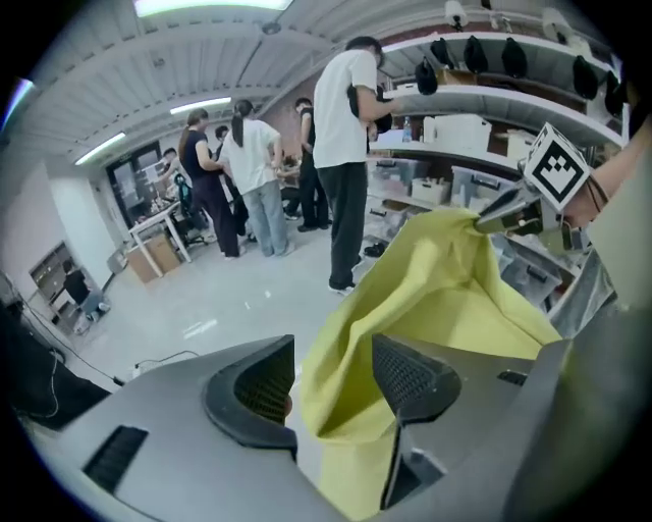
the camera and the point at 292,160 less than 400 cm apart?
Yes
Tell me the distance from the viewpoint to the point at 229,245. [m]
1.543 m
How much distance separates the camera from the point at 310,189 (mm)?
1800 mm
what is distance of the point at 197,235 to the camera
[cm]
228.0 cm
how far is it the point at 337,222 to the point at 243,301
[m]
0.987 m
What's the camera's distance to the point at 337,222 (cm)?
82.9 cm
